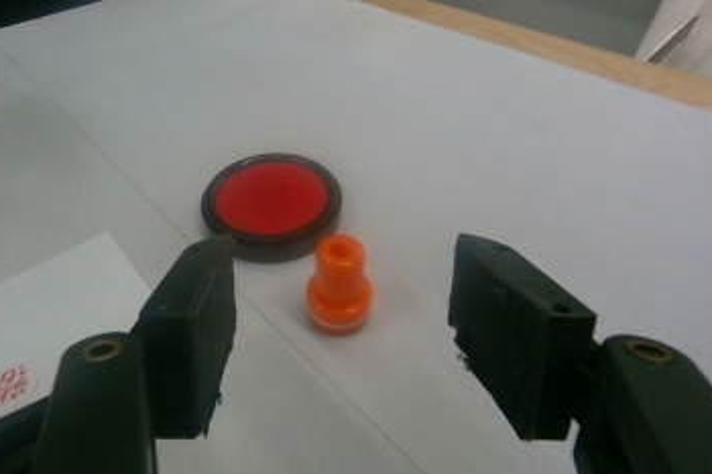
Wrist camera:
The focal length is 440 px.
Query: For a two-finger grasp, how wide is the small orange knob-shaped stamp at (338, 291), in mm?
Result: Approximately 24 millimetres.
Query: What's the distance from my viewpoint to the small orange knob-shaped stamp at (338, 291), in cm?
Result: I'd say 16.4 centimetres.
